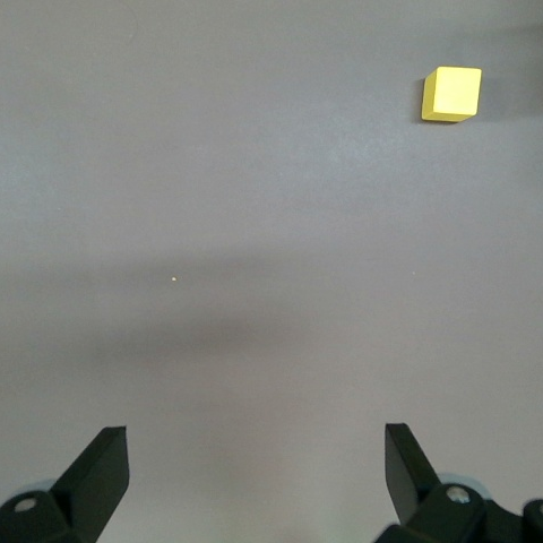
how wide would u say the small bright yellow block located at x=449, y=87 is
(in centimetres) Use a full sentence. The small bright yellow block located at x=449, y=87 is roughly 6.0 centimetres across.
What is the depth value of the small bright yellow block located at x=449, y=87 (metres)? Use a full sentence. The small bright yellow block located at x=449, y=87 lies at roughly 0.486 metres from the camera.
